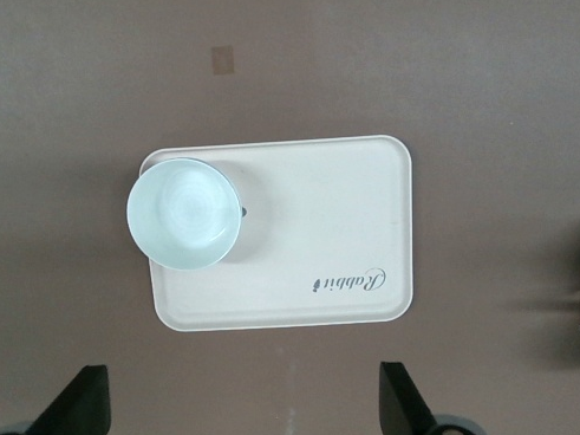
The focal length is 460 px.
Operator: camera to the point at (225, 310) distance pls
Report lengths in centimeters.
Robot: about 55.6 cm
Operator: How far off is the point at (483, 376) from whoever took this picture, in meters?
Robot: about 0.581 m
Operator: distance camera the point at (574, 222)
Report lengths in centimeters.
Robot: about 53.7 cm
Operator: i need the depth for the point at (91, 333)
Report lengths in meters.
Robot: about 0.564 m
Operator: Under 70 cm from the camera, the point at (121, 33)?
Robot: yes
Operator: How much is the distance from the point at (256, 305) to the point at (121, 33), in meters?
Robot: about 0.346 m
